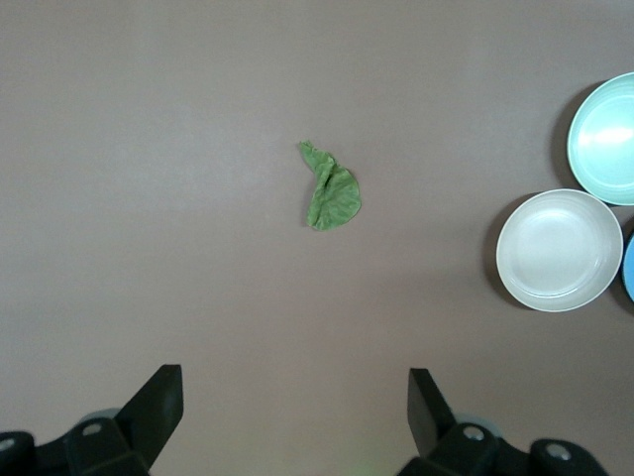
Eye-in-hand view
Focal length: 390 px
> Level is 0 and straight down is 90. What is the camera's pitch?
82°.
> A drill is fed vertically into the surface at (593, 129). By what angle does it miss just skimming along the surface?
88°.
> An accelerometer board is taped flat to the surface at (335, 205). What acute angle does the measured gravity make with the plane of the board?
85°.
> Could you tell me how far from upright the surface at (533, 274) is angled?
88°.
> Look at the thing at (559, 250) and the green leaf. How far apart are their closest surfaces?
230 millimeters.
